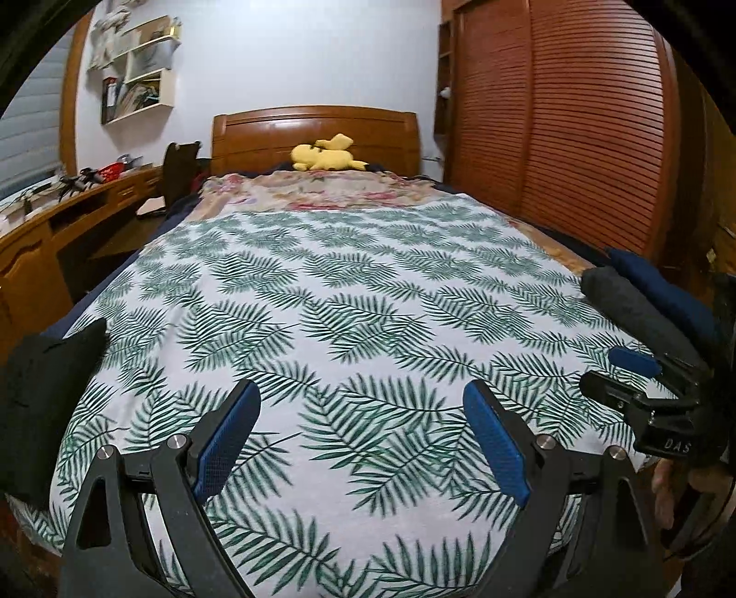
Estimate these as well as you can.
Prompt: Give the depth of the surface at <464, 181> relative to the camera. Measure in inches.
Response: 56.9 inches

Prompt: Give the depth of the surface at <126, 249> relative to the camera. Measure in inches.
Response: 35.1 inches

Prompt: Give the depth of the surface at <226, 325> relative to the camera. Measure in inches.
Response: 15.4 inches

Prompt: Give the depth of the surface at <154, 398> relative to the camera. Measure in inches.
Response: 10.1 inches

